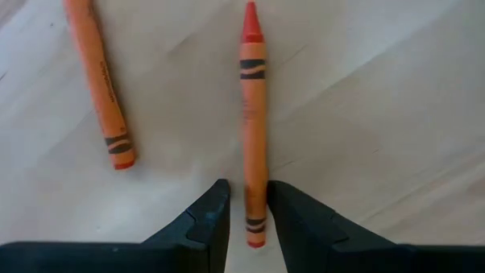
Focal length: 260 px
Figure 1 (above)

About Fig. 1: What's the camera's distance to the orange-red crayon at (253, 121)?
It's roughly 90 millimeters from the lens.
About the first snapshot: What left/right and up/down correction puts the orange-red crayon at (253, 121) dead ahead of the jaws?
Adjust 3 millimeters left and 33 millimeters up.
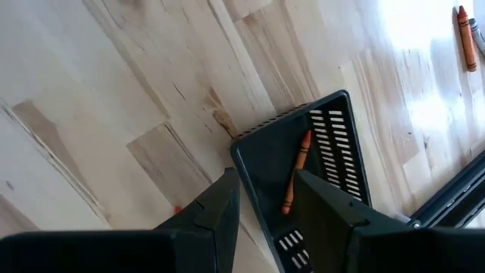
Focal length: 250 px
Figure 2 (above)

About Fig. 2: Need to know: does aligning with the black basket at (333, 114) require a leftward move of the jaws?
no
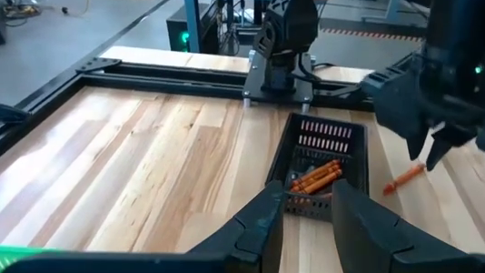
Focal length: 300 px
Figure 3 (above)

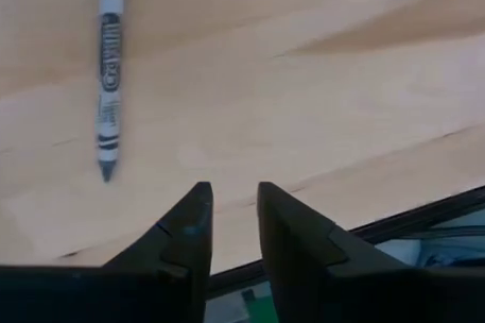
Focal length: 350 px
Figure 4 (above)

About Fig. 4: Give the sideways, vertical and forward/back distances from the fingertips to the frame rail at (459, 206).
Move 151 millimeters right, 59 millimeters down and 94 millimeters forward.
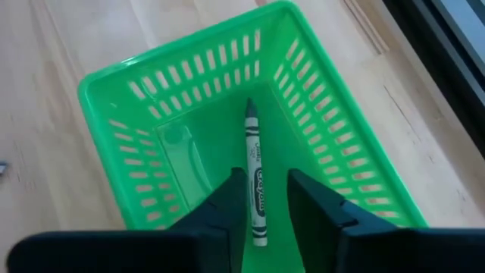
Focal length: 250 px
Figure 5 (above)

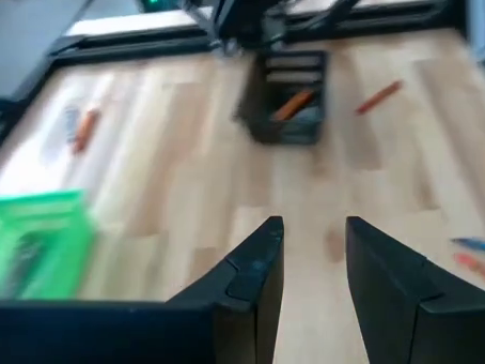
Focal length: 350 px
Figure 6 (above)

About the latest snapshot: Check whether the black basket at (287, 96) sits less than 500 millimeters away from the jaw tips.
yes
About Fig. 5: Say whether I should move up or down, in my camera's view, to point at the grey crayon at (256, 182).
Should be down.
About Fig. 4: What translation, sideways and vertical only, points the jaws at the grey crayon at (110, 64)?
Slide 46 millimeters left and 38 millimeters up.
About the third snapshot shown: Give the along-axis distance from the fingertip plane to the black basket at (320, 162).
Close to 297 millimeters.
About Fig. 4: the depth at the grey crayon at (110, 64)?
Maybe 127 millimeters.
